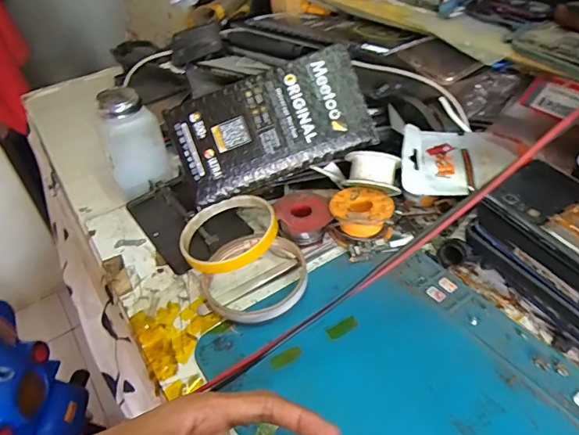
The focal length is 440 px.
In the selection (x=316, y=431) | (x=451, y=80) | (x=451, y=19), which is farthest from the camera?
(x=451, y=80)

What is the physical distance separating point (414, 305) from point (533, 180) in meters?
0.13

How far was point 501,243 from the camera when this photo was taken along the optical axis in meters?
0.32

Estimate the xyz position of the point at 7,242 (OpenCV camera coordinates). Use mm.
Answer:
(-922, 83, 1429)

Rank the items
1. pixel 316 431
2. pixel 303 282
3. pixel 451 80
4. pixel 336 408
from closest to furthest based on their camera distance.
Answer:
pixel 316 431 → pixel 336 408 → pixel 303 282 → pixel 451 80

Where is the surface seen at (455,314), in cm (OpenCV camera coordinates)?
(12.3, 7.2, 32.2)

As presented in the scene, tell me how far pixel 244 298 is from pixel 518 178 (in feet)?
0.73

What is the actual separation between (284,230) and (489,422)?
0.21 metres

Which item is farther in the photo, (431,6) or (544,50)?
(431,6)

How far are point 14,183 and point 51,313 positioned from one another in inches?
18.55

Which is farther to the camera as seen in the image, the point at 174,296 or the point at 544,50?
the point at 174,296

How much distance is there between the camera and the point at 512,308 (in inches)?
12.70

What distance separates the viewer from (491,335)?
0.31 m

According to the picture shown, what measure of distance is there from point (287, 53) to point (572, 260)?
1.000 ft

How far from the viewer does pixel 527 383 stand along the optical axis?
0.28 meters

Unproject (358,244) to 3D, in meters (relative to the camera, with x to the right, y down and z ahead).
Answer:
(0.058, 0.023, 0.371)

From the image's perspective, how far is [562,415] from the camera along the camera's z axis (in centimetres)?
26.4

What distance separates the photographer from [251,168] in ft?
1.28

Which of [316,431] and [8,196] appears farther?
[8,196]

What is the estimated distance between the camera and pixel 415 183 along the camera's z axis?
0.38m

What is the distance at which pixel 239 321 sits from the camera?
32.2 cm

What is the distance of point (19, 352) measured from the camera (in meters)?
0.89

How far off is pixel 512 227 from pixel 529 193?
0.03 m
